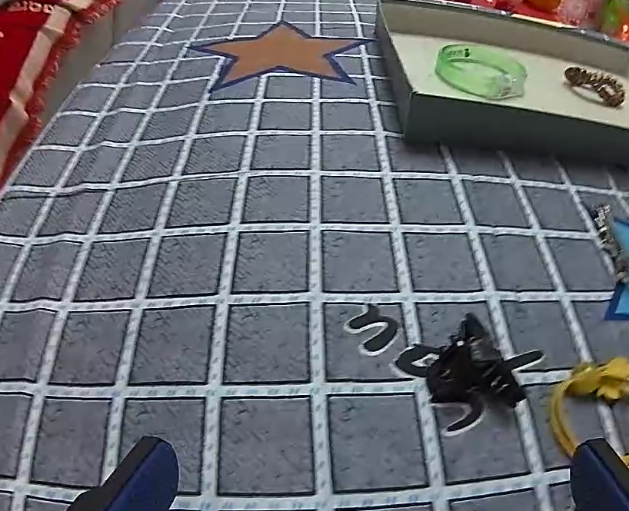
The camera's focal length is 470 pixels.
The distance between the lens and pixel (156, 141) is 28.8 cm.
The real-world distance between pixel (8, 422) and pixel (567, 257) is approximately 27.7 cm.
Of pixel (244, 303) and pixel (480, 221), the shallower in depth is pixel (244, 303).
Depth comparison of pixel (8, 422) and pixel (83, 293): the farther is pixel (83, 293).
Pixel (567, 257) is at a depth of 22.4 cm.
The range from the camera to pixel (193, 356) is 18.2 cm.
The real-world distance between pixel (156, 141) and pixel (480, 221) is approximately 20.3 cm.
